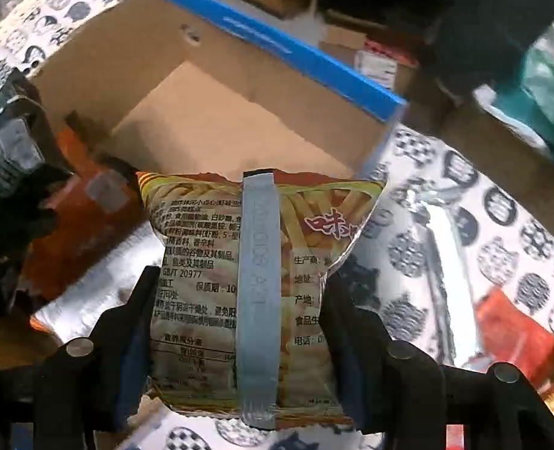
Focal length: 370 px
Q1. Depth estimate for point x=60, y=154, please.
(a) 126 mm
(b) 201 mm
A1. a

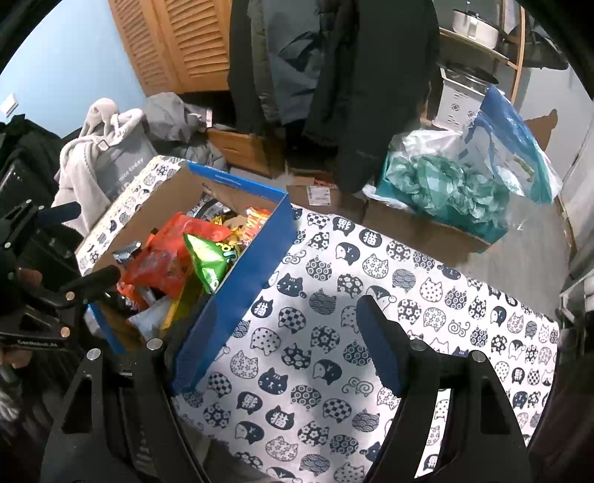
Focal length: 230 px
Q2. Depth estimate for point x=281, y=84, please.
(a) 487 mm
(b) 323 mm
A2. a

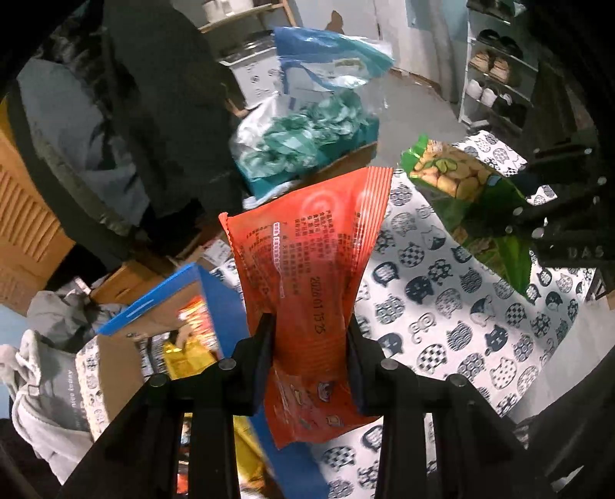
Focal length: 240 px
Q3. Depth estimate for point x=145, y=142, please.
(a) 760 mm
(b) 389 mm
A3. b

